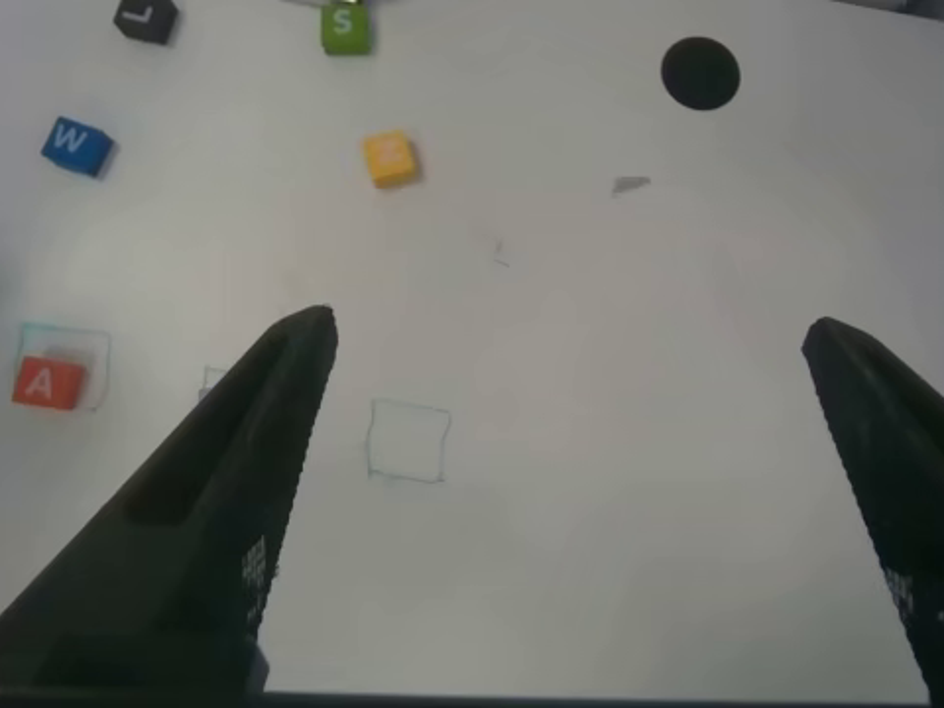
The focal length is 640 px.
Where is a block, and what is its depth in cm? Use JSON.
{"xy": [50, 380], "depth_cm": 39.3}
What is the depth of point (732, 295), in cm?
44.3
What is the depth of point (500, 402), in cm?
42.4
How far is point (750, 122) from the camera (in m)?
0.463
